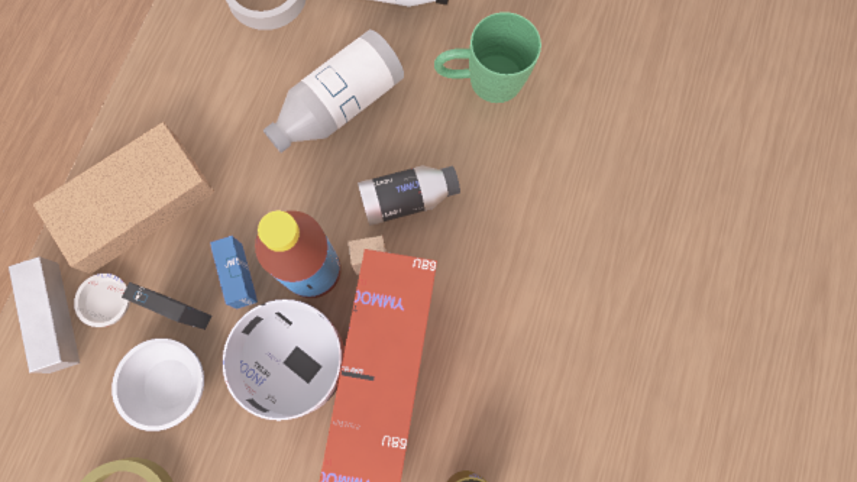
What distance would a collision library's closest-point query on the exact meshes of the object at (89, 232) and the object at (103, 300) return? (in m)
0.008 metres.
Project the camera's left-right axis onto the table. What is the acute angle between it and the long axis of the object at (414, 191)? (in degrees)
16 degrees.
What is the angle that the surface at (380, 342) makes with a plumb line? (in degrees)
90 degrees.
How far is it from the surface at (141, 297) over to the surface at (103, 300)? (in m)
0.103 metres.
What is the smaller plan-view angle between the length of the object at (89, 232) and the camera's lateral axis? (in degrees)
36 degrees.
